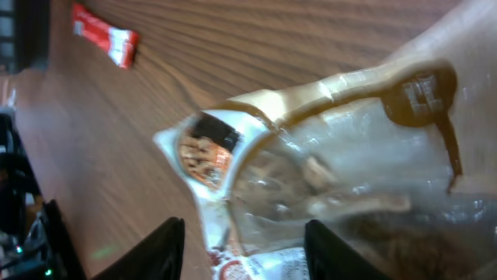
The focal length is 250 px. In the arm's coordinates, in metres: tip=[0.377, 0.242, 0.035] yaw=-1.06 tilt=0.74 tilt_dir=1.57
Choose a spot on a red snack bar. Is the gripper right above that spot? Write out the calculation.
Red snack bar: pixel (116, 40)
Going straight down, the gripper lands at: (294, 204)
Gap right in the image ≈ -0.194 m
Gap up in the image ≈ 0.114 m
Image right, in the arm's axes = (cos(yaw), sin(yaw)) = (cos(-1.06), sin(-1.06)) = (0.489, -0.872)
Image up, in the arm's axes = (-sin(yaw), cos(yaw)) = (0.872, 0.489)
Move = gap right · image right + gap up · image up = -0.194 · (0.489, -0.872) + 0.114 · (0.872, 0.489) = (0.005, 0.225) m
New position = tip + move = (0.377, 0.242) + (0.005, 0.225) = (0.382, 0.467) m
Length of the move = √(0.005² + 0.225²) = 0.225 m
Lined up (within 0.02 m)? 0.225 ≥ 0.02, so no
